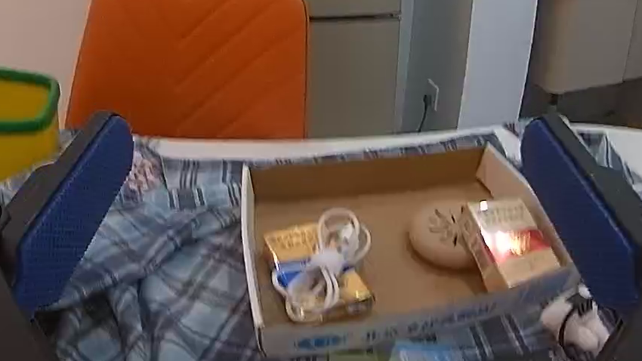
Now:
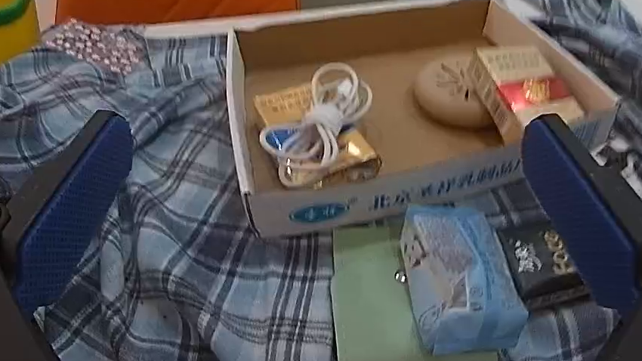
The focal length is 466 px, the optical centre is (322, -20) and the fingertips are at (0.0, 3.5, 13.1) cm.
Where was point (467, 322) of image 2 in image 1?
out of view
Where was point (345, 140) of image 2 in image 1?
[345, 279]
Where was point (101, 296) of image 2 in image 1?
out of view
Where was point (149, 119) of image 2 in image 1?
[166, 242]
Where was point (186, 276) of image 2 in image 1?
out of view
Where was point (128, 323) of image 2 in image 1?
out of view
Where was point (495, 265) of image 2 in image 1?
out of view
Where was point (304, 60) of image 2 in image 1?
[310, 195]
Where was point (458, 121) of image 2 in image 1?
[446, 264]
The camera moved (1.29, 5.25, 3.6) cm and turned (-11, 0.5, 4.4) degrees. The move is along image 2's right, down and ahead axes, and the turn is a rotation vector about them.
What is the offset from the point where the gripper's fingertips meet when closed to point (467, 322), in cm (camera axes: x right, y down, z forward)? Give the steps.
In image 1: out of view, so can't triangulate
Depth ≈ 14.1 cm
Right of the camera ≈ 5.8 cm
Down from the camera ≈ 13.6 cm
From the fingertips = (right, down, depth) − fingertips = (5.8, 13.6, 14.1) − (0.0, 3.5, 13.1) = (5.8, 10.1, 1.0) cm
Between the fingers? no
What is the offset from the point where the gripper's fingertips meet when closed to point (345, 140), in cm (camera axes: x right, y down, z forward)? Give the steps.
In image 1: (345, 279)
Lens distortion: too large to triangulate
Depth ≈ 27.5 cm
Right of the camera ≈ 1.4 cm
Down from the camera ≈ 9.8 cm
From the fingertips = (right, down, depth) − fingertips = (1.4, 9.8, 27.5) − (0.0, 3.5, 13.1) = (1.4, 6.3, 14.4) cm
Between the fingers? no
